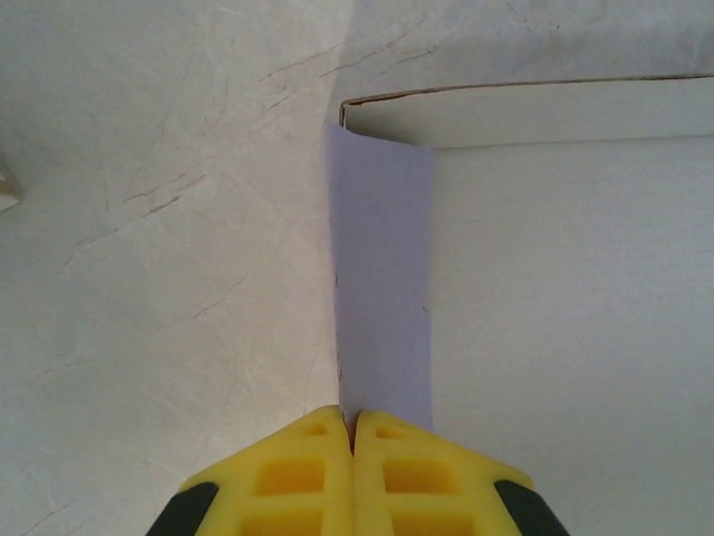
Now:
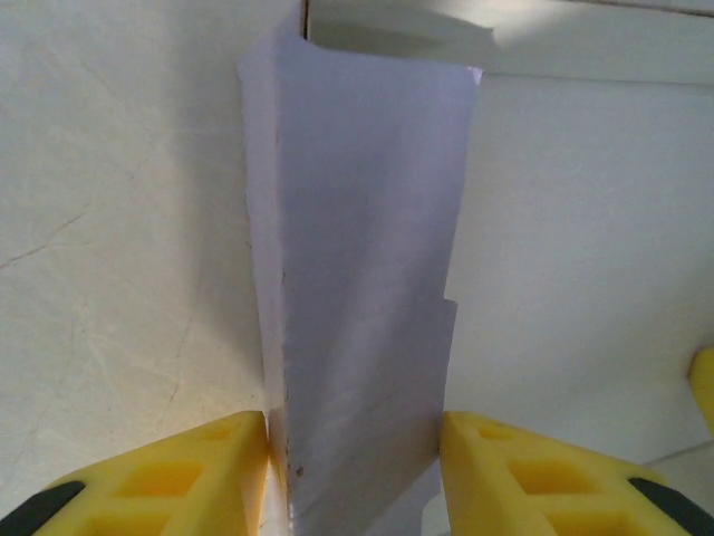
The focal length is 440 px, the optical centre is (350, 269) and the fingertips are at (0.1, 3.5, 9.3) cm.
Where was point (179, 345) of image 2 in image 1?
[306, 376]
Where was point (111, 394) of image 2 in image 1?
[258, 413]
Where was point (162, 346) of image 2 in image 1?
[295, 376]
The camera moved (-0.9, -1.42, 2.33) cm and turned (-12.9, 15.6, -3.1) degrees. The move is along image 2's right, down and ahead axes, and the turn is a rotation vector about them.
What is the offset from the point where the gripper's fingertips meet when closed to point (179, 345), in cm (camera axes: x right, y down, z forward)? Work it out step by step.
Same point in image 1: (306, 376)
Lens distortion: small
With the camera's turn undone = (306, 376) rotated by (12.9, -15.6, 3.1) degrees = (178, 272)
Disparity in y = 272 − 345 = -73 px
Pixels from centre = 272 − 269 = 3 px
Depth = (focal length × move down − pixels from centre × move ahead) ÷ disparity = (440 × (-1.42) − 3 × 2.33) ÷ (-73) = (-624.8 − 6.99) ÷ (-73) = -631.79 ÷ (-73) = 8.7 cm
Right of the camera = (x − centre x) × depth ÷ focal length = (179 − 350) × 8.7 ÷ 440 = -3.4 cm
Down from the camera = (y − centre y) × depth ÷ focal length = (345 − 269) × 8.7 ÷ 440 = 1.5 cm
Offset = (right, down, depth) − fingertips = (-3.4, 1.5, 8.7) − (0.1, 3.5, 9.3) = (-3.5, -2.0, -0.6) cm
Between the fingers? no
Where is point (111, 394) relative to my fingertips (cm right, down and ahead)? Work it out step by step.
Same point in image 1: (258, 413)
Lens distortion: small
With the camera's turn undone = (258, 413) rotated by (12.9, -15.6, 3.1) degrees = (124, 309)
Disparity in y = 309 − 394 = -85 px
Pixels from centre = 309 − 269 = 40 px
Depth = (focal length × move down − pixels from centre × move ahead) ÷ disparity = (440 × (-1.42) − 40 × 2.33) ÷ (-85) = (-624.8 − 93.2) ÷ (-85) = -718 ÷ (-85) = 8.4 cm
Right of the camera = (x − centre x) × depth ÷ focal length = (111 − 350) × 8.4 ÷ 440 = -4.6 cm
Down from the camera = (y − centre y) × depth ÷ focal length = (394 − 269) × 8.4 ÷ 440 = 2.4 cm
Offset = (right, down, depth) − fingertips = (-4.6, 2.4, 8.4) − (0.1, 3.5, 9.3) = (-4.7, -1.1, -0.9) cm
Between the fingers? maybe
